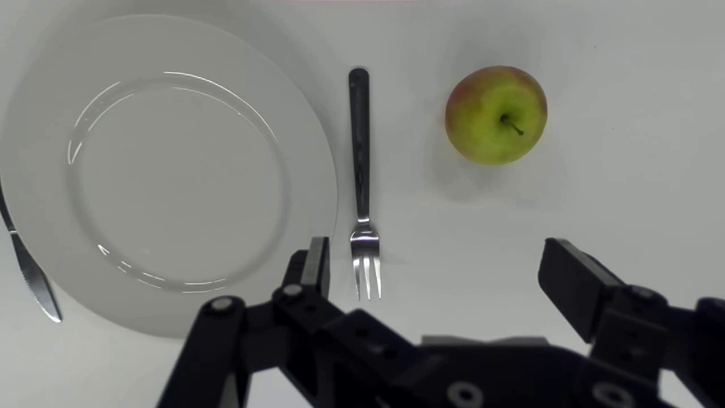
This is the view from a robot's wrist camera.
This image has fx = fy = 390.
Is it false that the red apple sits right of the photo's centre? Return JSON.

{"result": "no"}

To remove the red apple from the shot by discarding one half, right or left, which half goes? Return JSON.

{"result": "right"}

